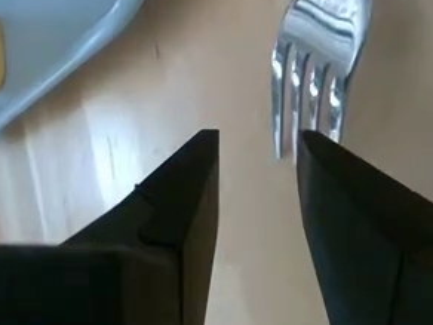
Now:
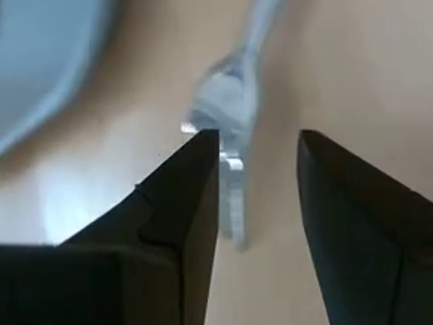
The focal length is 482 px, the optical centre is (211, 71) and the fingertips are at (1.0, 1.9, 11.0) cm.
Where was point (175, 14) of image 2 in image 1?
out of view
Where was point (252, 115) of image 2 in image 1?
[357, 36]
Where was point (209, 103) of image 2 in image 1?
[300, 25]
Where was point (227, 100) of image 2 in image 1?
[323, 20]
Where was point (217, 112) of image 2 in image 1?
[310, 35]
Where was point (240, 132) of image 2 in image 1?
[339, 59]
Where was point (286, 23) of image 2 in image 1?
out of view
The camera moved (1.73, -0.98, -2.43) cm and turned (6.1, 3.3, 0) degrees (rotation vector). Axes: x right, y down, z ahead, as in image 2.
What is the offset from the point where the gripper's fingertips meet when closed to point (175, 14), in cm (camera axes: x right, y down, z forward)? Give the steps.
Same point in image 1: out of view, so can't triangulate
Depth by eye ≈ 18.7 cm
Right of the camera = (x − centre x) × depth / focal length = (175 − 211) × 18.7 / 482 = -1.4 cm
Down from the camera = (y − centre y) × depth / focal length = (14 − 71) × 18.7 / 482 = -2.2 cm
Offset = (right, down, depth) − fingertips = (-1.4, -2.2, 18.7) − (1.0, 1.9, 11.0) = (-2.4, -4.1, 7.7) cm
Would closing now pinch that exact spot? no
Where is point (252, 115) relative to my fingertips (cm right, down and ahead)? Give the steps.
Same point in image 1: (357, 36)
Lens distortion: small
With the camera's turn undone = (357, 36) rotated by (-6.1, -3.3, 0) degrees = (327, 88)
Shift in x = 327 − 252 = 75 px
Pixels from centre = 327 − 211 = 116 px
Depth = (focal length × move right − pixels from centre × move ahead) / shift = (482 × 1.73 − 116 × (-2.43)) / 75 = (833.86 − (-281.88)) / 75 = 1115.74 / 75 = 14.9 cm
Right of the camera = (x − centre x) × depth / focal length = (252 − 211) × 14.9 / 482 = 1.3 cm
Down from the camera = (y − centre y) × depth / focal length = (115 − 71) × 14.9 / 482 = 1.4 cm
Offset = (right, down, depth) − fingertips = (1.3, 1.4, 14.9) − (1.0, 1.9, 11.0) = (0.3, -0.5, 3.9) cm
Would closing now pinch that exact spot? no
